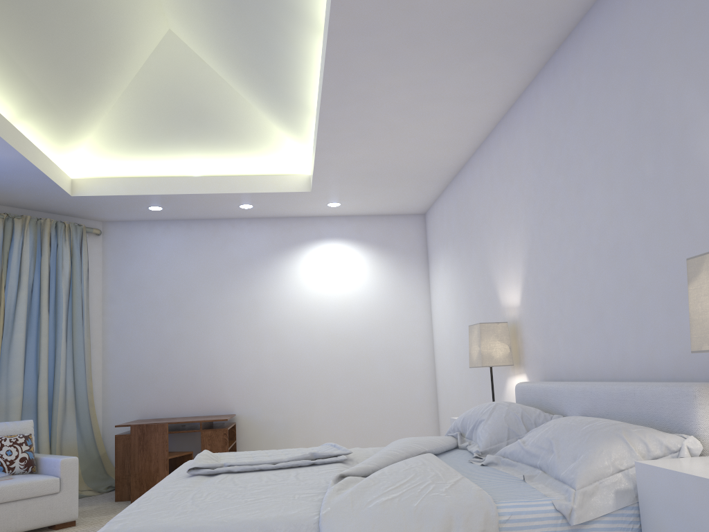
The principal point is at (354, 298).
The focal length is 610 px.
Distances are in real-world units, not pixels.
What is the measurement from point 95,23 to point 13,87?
68 cm

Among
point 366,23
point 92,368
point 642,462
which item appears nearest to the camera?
point 642,462

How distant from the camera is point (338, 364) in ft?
19.6

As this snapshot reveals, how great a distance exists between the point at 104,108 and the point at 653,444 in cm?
445

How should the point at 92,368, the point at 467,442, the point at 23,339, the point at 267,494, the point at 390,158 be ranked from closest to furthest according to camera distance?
the point at 267,494 → the point at 467,442 → the point at 390,158 → the point at 23,339 → the point at 92,368

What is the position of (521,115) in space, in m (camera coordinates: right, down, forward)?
(0.99, -1.09, 3.65)

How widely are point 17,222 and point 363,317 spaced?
3186 mm

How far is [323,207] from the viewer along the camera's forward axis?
5826mm

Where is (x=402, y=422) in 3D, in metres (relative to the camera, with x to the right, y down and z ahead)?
(0.47, 1.20, 5.96)

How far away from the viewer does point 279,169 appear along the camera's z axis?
5.40 meters

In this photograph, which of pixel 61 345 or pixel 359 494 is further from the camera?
pixel 61 345

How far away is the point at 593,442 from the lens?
1.98 metres

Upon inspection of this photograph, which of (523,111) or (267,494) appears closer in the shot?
(267,494)

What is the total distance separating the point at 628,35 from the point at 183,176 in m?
3.88

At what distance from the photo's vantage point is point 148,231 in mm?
5958

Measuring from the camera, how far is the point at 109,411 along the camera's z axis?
5702mm

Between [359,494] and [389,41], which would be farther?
[389,41]

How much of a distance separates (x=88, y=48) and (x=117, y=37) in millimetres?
202

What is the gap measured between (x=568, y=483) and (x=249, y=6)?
305 centimetres

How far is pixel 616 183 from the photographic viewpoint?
263 cm

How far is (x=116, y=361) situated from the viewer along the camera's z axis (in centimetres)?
577

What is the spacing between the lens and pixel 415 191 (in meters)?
5.47

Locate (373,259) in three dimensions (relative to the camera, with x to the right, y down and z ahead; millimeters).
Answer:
(191, -396, 6148)
